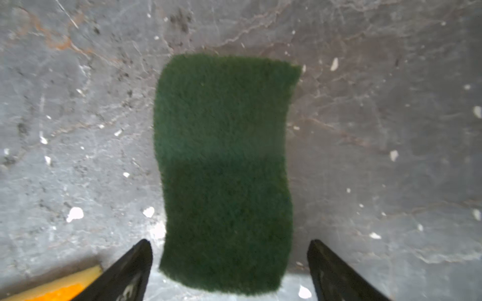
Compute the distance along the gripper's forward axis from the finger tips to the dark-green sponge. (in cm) Estimated 1.9 cm.
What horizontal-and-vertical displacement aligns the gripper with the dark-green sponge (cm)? The offset is 0.3 cm left and 7.0 cm up.
